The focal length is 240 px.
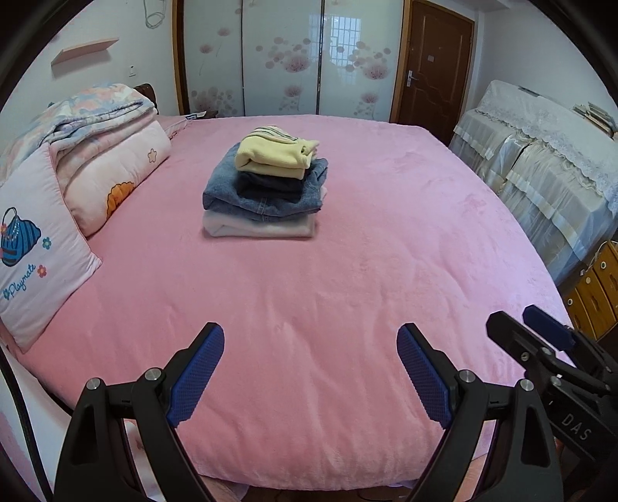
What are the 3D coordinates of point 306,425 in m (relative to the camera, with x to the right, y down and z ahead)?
(-0.001, 0.224, 0.271)

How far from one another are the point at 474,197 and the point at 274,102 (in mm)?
1922

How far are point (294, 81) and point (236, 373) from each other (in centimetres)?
223.6

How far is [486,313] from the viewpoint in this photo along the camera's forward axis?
391 mm

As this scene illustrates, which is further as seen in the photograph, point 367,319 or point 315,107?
point 315,107

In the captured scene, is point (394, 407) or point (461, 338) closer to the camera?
point (394, 407)

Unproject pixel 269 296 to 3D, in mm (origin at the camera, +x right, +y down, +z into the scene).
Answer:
(-68, 61, 419)

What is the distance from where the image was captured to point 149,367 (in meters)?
0.303

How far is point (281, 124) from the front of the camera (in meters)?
1.212

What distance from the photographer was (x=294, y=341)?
0.361 meters

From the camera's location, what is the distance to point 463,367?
316mm

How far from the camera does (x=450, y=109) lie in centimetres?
213.3

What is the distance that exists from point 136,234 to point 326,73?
6.620 ft

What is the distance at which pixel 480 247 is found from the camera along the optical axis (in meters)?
0.521

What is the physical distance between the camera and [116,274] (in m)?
0.431

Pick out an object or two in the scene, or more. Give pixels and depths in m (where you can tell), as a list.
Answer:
- white garment (259, 227): 0.517 m
- pink bed (348, 270): 0.463 m
- pillow (38, 246)

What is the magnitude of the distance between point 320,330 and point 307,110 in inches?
84.61

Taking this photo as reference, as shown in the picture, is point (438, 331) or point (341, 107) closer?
point (438, 331)
